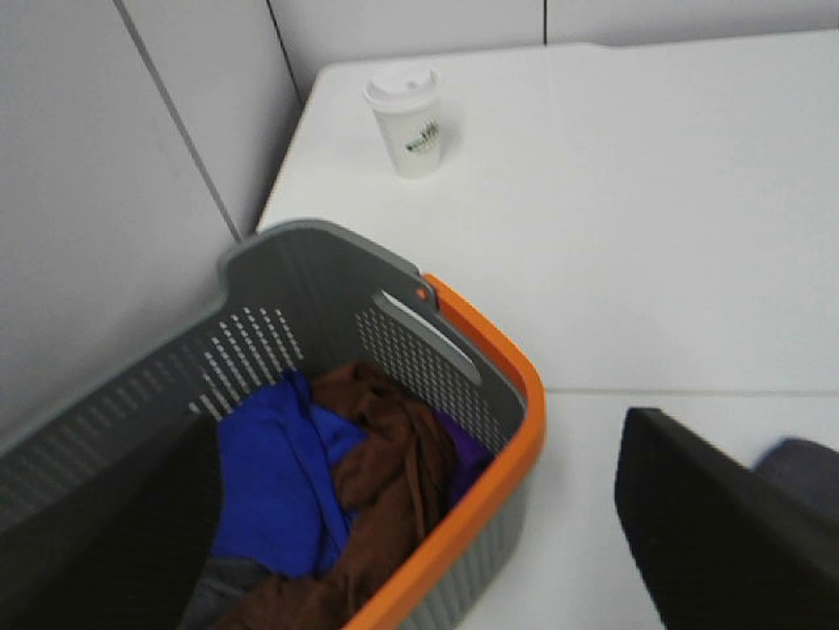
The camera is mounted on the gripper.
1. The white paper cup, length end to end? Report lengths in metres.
close to 0.130 meters
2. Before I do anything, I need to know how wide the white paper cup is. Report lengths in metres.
Somewhere near 0.071 meters.
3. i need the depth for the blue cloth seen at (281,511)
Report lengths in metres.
Maybe 0.463 meters.
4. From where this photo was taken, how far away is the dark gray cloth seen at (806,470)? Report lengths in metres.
The dark gray cloth seen at (806,470) sits about 0.491 meters away.
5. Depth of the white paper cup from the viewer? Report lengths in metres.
It's about 0.711 meters away.
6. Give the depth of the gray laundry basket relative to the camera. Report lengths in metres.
Maybe 0.527 meters.
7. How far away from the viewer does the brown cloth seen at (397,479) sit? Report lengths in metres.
The depth is 0.462 meters.
